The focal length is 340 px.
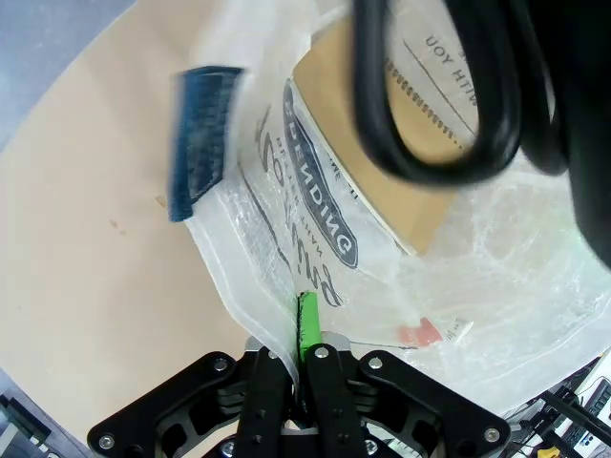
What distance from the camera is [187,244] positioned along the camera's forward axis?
0.336m

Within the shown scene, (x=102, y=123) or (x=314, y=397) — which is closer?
(x=314, y=397)

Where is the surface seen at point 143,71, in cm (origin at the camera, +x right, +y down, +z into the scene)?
(-17.2, -17.8, 29.1)

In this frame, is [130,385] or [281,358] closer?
[281,358]

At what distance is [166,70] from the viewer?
297mm

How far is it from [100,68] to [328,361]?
14.22 inches

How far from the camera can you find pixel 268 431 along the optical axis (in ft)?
0.255

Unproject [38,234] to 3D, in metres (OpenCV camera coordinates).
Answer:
(-0.301, -0.012, 0.295)

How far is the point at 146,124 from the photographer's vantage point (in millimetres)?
304

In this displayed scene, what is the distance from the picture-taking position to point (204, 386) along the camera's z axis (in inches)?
3.78

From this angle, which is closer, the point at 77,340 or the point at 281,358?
the point at 281,358

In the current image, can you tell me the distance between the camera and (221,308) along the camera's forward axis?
13.96 inches

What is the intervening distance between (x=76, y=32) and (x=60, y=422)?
48.3cm

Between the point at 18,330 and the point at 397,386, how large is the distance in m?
0.442

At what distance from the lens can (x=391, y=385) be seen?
0.099 metres

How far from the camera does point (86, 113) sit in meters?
0.286

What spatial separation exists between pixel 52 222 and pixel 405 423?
0.377 metres

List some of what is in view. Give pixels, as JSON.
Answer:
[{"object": "navy logo", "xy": [320, 211]}]
